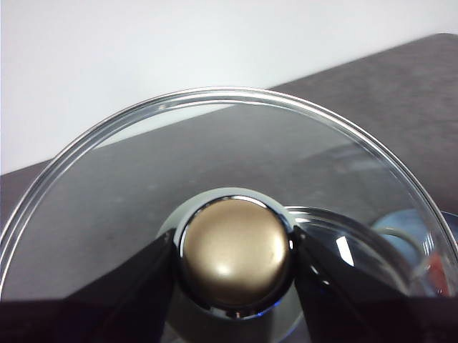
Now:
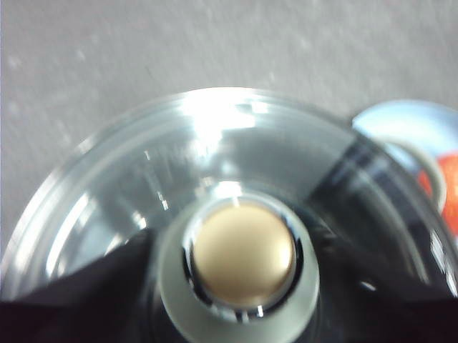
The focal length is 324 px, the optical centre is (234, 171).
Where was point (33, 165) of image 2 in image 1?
hidden
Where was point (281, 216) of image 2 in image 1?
moved
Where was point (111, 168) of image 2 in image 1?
hidden
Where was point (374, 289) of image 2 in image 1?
on the gripper
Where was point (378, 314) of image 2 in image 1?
on the gripper
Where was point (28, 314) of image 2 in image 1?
on the gripper
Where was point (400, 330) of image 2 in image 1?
on the gripper
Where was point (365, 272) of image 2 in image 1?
on the gripper
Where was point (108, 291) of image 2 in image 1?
on the gripper
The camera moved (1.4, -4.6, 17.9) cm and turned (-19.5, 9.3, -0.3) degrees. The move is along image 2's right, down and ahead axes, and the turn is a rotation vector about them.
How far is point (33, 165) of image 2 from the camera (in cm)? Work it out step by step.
Match in image 1: hidden, so can't triangulate
Depth ≈ 35.1 cm
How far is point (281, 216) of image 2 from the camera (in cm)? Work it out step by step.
Match in image 1: it moved, so can't triangulate
Depth ≈ 13.5 cm
